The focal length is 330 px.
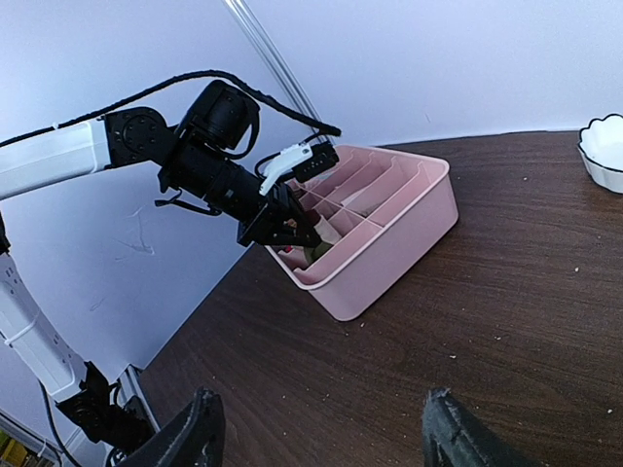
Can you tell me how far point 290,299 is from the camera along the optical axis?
490 mm

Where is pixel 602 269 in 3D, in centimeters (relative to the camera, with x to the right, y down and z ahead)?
(28.9, 3.8, 24.5)

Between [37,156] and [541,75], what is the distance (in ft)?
2.263

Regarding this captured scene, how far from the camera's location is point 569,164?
36.5 centimetres

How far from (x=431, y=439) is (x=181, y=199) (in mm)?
670

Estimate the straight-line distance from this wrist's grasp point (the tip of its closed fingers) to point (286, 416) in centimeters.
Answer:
28.5

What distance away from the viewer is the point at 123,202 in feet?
1.877

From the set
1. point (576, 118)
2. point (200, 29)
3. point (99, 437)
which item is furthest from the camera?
point (200, 29)

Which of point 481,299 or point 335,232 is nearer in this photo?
point 481,299

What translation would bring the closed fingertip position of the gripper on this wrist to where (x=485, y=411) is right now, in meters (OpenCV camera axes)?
(0.143, 0.099, 0.135)

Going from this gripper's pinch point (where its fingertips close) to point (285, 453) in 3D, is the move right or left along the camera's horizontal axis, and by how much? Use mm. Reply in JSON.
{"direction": "left", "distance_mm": 34}

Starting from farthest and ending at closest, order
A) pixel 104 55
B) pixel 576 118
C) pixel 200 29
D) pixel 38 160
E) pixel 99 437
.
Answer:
pixel 200 29 → pixel 104 55 → pixel 576 118 → pixel 99 437 → pixel 38 160

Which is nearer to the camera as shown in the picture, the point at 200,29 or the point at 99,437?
the point at 99,437

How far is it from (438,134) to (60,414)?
3.204 ft

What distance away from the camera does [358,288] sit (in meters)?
0.369

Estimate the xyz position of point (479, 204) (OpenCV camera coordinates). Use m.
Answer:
(0.226, -0.037, 0.419)

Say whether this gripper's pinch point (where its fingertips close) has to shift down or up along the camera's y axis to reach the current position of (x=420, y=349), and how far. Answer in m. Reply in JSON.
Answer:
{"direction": "down", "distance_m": 0.067}

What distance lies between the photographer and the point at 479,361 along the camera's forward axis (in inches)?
10.45

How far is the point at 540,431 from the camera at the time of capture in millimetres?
185

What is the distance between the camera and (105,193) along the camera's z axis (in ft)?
1.794

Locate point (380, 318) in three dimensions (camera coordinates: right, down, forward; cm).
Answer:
(7.5, 10.2, 37.2)

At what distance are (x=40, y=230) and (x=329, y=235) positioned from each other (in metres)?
0.528

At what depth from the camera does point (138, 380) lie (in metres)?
0.530

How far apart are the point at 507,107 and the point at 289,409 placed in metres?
0.586

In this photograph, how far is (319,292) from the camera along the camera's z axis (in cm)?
35.2

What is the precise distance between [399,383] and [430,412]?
0.237 meters

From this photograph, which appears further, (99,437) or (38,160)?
(99,437)
